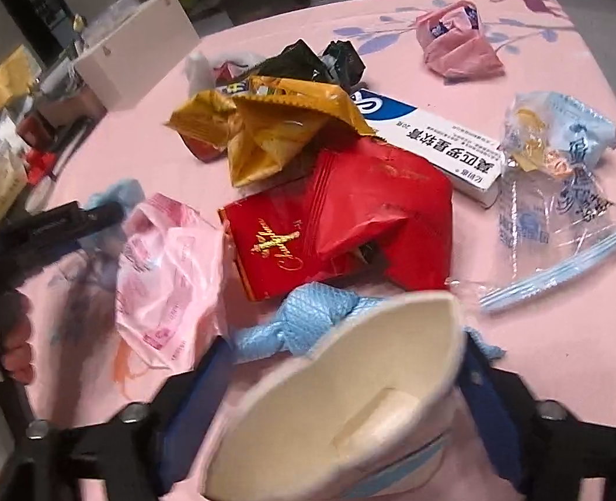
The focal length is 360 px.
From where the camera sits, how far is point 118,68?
17.53 inches

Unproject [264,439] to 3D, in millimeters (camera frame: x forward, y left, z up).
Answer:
(89, 13, -52)

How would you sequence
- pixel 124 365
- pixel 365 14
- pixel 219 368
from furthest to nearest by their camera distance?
pixel 365 14 → pixel 124 365 → pixel 219 368

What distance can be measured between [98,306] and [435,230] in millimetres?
254

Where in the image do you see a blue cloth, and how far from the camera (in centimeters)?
(302,328), 16.5 centimeters

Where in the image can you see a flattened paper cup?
(349, 404)

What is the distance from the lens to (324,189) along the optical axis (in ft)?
0.54

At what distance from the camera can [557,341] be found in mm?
139

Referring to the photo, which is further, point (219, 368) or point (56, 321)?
point (56, 321)

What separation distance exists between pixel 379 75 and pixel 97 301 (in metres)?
0.31

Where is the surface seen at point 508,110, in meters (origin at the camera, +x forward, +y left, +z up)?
(0.189, -0.124, 0.089)

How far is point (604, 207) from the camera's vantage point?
15.5 centimetres

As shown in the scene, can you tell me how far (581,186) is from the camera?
15.5 cm

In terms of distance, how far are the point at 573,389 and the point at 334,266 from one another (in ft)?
0.43

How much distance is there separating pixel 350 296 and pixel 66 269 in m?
0.29

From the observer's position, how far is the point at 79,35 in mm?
402

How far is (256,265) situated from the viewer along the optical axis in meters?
0.19

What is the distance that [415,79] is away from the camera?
0.27 metres

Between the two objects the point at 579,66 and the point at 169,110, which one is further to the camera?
the point at 169,110
